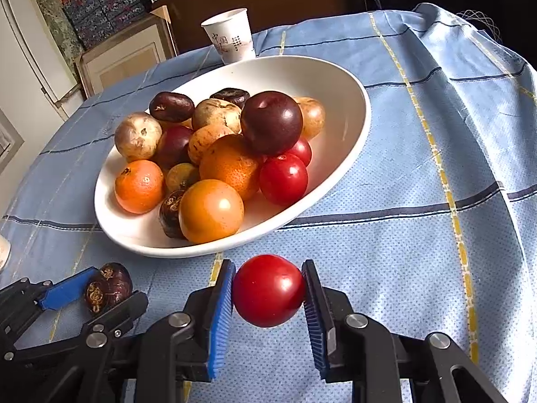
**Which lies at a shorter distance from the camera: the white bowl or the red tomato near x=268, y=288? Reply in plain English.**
The nearer to the camera, of the white bowl and the red tomato near x=268, y=288, is the red tomato.

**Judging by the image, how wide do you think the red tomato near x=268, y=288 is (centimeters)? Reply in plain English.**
Edge to edge, the red tomato near x=268, y=288 spans 3.0cm.

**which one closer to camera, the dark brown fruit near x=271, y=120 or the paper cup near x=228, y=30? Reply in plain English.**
Depth-wise, of the dark brown fruit near x=271, y=120 and the paper cup near x=228, y=30, the nearer is the dark brown fruit.

